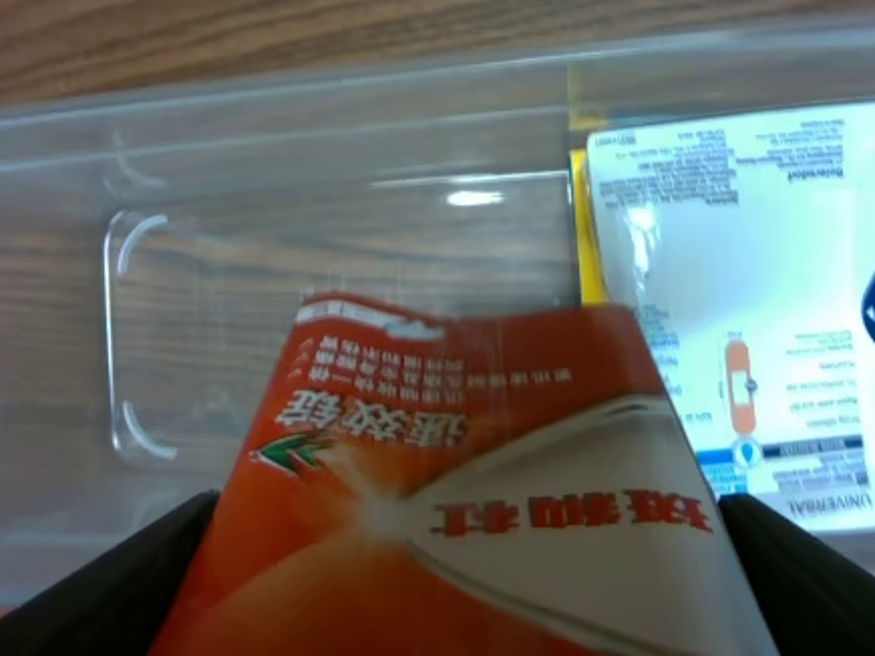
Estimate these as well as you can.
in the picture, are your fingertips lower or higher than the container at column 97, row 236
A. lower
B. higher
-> A.
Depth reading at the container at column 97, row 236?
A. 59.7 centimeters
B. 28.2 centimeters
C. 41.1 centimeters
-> B.
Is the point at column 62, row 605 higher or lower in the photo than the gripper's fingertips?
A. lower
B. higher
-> A.
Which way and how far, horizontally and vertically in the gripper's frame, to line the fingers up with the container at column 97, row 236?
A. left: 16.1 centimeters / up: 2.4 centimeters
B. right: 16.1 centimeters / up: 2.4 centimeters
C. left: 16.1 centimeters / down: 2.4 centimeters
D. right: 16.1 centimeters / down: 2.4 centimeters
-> C.
